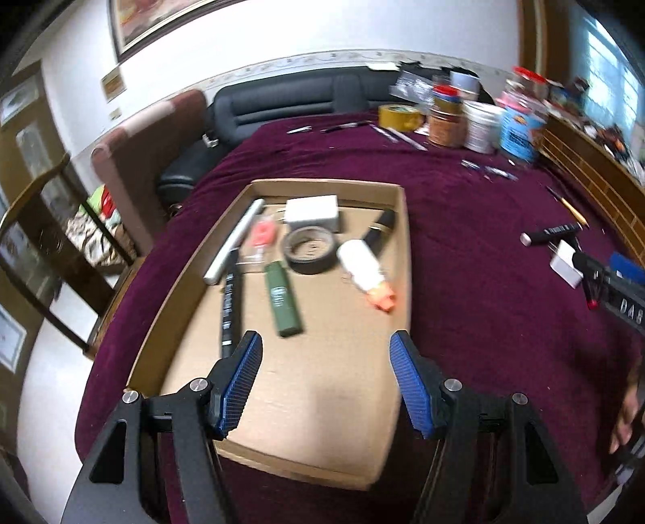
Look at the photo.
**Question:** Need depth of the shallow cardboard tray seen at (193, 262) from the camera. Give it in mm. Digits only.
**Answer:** 230

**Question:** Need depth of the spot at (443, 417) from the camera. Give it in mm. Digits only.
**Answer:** 59

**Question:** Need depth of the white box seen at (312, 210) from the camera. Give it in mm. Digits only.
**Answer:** 271

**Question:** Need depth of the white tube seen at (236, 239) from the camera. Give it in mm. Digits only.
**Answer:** 276

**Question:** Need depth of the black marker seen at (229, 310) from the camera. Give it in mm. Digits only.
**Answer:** 206

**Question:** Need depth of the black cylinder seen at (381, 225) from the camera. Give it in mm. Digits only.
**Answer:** 257

